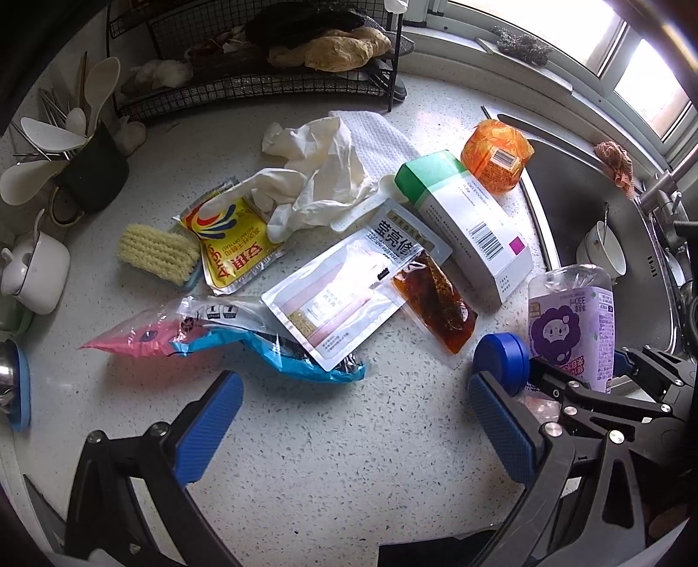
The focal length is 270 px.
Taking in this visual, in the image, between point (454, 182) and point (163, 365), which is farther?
point (454, 182)

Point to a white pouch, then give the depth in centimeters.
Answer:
[349, 290], 16.3 centimeters

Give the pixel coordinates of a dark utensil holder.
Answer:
[94, 179]

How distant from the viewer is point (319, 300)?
0.505 ft

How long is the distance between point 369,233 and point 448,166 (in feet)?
0.287

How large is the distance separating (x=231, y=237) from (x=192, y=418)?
14.7 cm

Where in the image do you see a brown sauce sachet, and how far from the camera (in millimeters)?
(436, 301), 175 millimeters

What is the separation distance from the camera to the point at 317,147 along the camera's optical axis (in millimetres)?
182

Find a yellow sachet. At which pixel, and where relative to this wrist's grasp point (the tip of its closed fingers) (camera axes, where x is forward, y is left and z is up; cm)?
(231, 244), offset (5.3, 9.1, 7.2)

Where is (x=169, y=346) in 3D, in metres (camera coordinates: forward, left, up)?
(0.125, 0.105, -0.030)

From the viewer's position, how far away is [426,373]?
16.7 cm

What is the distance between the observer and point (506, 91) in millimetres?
299

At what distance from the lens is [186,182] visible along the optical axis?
0.211 meters

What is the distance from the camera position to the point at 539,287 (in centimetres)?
14.9

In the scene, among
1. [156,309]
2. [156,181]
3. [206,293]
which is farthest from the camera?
[156,181]

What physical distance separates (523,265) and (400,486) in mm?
186

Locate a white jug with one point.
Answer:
[33, 271]

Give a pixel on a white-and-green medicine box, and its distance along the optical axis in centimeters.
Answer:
[467,223], 17.5 centimeters

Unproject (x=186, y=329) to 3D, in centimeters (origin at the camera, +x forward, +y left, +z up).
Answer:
(13.4, 9.9, -2.1)

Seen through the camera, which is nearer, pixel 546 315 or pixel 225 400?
pixel 225 400

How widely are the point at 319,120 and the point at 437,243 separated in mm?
135

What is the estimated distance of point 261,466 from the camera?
140mm

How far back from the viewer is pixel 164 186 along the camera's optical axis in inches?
8.24
